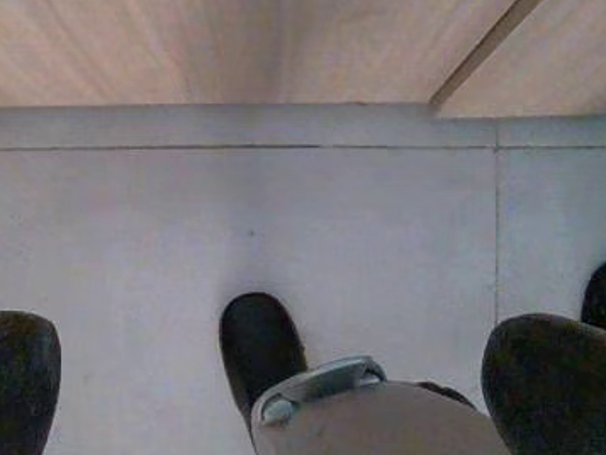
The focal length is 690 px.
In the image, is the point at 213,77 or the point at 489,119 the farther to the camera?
the point at 489,119

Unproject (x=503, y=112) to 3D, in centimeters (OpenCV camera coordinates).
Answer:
(16.9, -9.5, 61.9)

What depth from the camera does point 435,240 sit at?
64.6 cm

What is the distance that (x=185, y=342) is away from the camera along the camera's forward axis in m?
0.624

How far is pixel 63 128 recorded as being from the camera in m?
0.625

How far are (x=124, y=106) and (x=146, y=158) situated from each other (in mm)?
52

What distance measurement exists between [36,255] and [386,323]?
329 mm

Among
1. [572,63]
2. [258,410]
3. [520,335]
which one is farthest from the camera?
[572,63]

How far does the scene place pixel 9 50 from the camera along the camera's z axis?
452 mm

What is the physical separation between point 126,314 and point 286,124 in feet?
0.746

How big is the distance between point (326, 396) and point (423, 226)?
0.341 metres

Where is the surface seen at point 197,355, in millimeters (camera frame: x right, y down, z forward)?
(-97, 119, 624)

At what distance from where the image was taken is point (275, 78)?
53.8 centimetres

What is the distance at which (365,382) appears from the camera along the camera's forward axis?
0.349 m

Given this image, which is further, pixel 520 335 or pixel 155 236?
pixel 155 236

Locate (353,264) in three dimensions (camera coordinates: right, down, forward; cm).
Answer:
(4.6, 3.5, 64.0)

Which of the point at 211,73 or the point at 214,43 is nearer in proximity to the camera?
the point at 214,43

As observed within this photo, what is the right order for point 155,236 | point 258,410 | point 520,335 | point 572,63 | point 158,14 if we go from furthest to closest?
point 155,236
point 572,63
point 158,14
point 258,410
point 520,335

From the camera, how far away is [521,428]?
9.5 centimetres

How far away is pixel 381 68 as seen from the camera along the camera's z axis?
1.724 ft

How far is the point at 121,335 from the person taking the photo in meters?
0.621

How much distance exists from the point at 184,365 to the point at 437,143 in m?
0.307

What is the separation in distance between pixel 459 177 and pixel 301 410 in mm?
392
